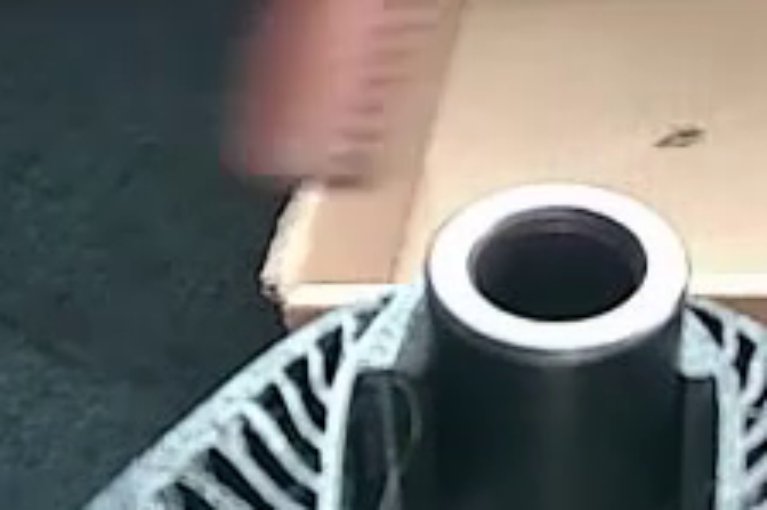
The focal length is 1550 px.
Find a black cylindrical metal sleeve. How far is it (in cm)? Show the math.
Location: (552, 470)
Edge pixels: (425, 428), (682, 434)
Apparent span = sqrt((682 - 425)**2 + (434 - 428)**2) = 257 px
True span ~ 2.0 cm
Depth = focal length * true span / apparent span = 1550 * 2.0 / 257 = 12.1 cm
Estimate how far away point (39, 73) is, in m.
0.381
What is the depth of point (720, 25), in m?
0.365
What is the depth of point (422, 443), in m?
0.120
